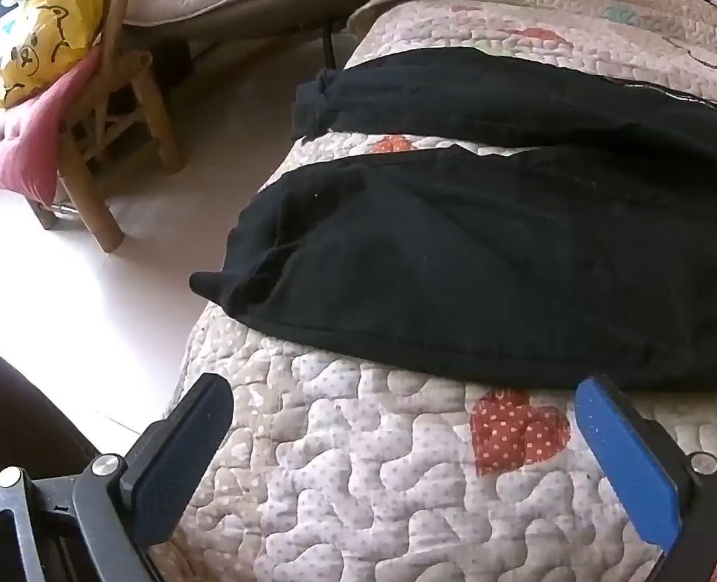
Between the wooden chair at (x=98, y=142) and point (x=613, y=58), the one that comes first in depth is point (x=613, y=58).
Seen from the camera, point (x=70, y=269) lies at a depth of 722 mm.
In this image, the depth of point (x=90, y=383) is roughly 568 mm.
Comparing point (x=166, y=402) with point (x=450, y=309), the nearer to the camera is point (x=450, y=309).
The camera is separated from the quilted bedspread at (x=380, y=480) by 152 mm.
